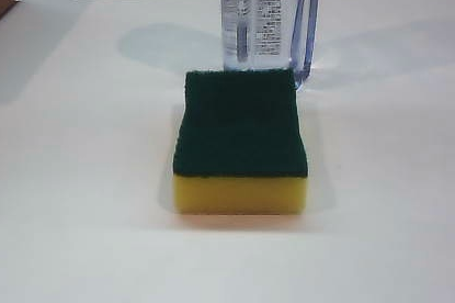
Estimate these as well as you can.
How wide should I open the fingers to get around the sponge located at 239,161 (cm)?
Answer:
6.7
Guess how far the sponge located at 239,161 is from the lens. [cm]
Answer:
25.9
